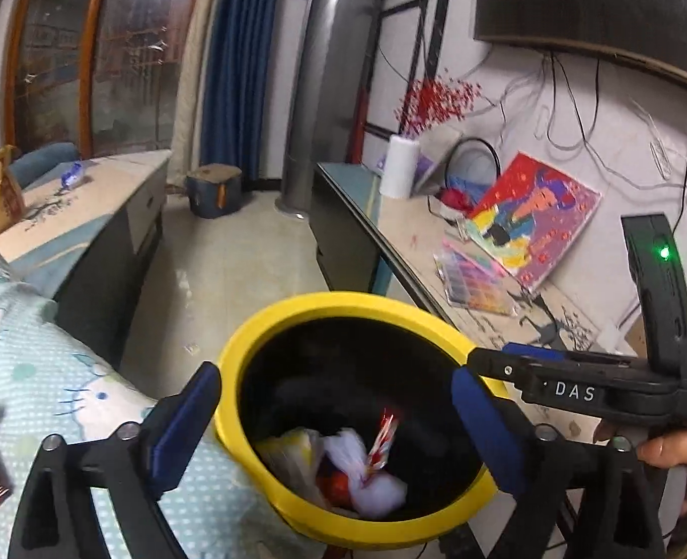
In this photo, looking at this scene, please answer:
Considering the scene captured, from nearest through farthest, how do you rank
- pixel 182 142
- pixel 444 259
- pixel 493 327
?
pixel 493 327 < pixel 444 259 < pixel 182 142

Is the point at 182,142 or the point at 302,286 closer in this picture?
the point at 302,286

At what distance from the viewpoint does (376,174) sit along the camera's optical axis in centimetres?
116.5

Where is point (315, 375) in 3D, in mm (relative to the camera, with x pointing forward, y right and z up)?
(379, -36, -122)

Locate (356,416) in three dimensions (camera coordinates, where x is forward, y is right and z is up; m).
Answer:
(0.424, 0.020, -0.200)

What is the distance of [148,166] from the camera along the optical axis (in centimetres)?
100.8

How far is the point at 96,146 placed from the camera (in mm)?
1597

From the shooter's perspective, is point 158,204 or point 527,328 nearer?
point 527,328

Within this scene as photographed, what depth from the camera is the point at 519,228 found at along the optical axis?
2.169 feet

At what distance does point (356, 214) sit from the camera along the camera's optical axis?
83.5cm

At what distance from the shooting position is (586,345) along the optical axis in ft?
1.564

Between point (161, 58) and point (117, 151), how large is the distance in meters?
0.763

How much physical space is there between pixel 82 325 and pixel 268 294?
72.9 centimetres

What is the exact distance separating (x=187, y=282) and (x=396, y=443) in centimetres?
103.9

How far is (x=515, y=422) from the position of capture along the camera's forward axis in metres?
0.073

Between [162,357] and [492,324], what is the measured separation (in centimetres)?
88.5

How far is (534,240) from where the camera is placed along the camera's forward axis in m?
0.620

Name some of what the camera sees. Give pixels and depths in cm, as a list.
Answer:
- yellow bin [290,306]: 32.1 cm
